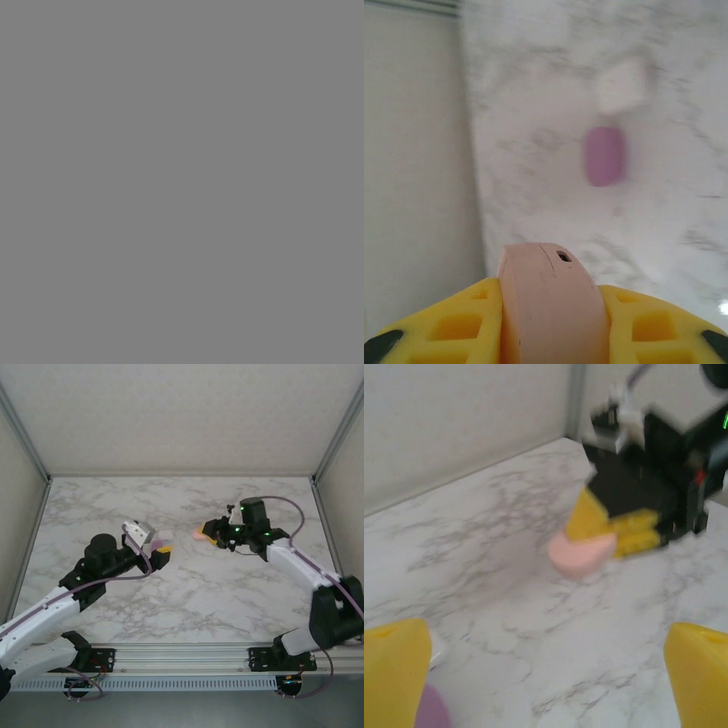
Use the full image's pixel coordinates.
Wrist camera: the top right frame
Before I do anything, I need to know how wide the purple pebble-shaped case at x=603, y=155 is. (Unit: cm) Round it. 4 cm
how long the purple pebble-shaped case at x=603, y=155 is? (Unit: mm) 57 mm
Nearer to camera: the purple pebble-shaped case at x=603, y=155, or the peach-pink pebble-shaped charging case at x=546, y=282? The peach-pink pebble-shaped charging case
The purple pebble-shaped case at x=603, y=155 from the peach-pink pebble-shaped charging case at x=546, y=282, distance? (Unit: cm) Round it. 22 cm
